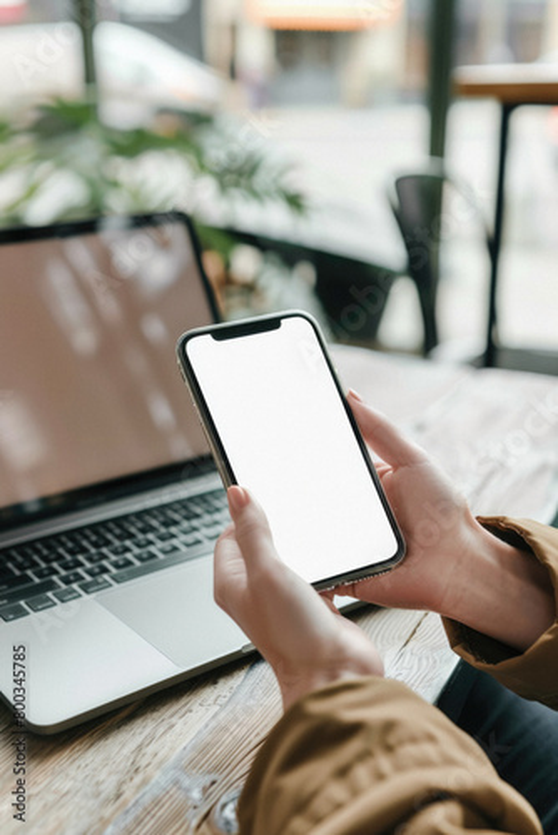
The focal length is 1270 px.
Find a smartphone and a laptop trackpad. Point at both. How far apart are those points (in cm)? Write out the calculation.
Smartphone: at (291, 445), depth ≈ 73.8 cm
Laptop trackpad: at (177, 615), depth ≈ 73.2 cm
Offset across the image ≈ 11.8 cm
Depth offset = 73.8 − 73.2 = 0.6 cm
Total distance = √(offset across the image² + depth offset²) = √(11.8² + 0.6²) = 11.8 cm
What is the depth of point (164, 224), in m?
0.950
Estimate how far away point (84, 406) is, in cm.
88.1
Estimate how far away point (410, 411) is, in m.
1.079
